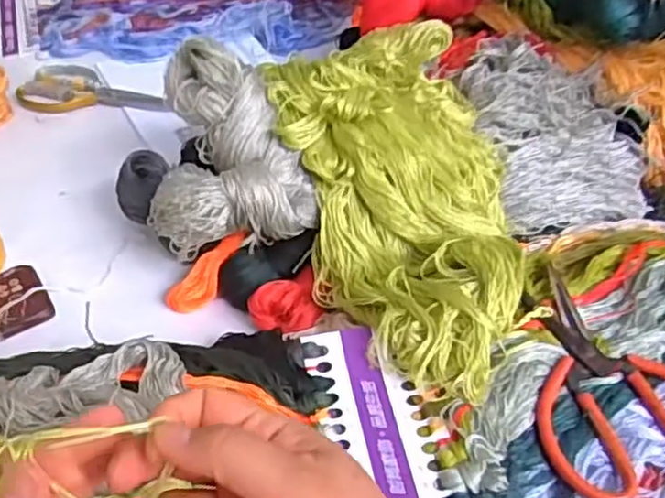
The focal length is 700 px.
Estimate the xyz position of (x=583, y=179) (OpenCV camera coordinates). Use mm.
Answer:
(220, -57, 672)

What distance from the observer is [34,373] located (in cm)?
48.4

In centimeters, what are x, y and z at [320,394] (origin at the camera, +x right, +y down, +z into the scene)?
(-1.0, 10.5, 49.2)

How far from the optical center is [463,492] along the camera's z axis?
43.4 centimetres

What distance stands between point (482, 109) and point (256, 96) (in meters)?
0.207

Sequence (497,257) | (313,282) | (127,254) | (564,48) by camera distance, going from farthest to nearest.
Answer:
(564,48), (127,254), (313,282), (497,257)

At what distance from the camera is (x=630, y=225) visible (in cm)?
66.5

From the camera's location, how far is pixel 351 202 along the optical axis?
0.588 meters

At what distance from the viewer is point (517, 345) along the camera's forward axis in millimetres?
509

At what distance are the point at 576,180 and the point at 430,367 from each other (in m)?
0.270

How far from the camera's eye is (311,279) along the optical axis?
0.608 m

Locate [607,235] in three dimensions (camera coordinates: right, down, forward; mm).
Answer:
(230, -7, 638)

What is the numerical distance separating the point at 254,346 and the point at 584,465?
240mm

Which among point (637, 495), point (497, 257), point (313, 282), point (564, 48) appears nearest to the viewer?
point (637, 495)

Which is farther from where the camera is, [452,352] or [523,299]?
[523,299]

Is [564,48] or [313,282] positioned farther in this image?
[564,48]

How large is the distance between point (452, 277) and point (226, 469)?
0.319 meters

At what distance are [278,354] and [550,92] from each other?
37.7 centimetres

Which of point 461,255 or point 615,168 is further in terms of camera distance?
point 615,168

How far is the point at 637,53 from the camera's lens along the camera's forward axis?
72.9 cm

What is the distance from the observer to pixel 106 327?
60.9cm

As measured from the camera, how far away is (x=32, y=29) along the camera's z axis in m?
1.023

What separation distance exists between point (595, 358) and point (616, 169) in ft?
0.766
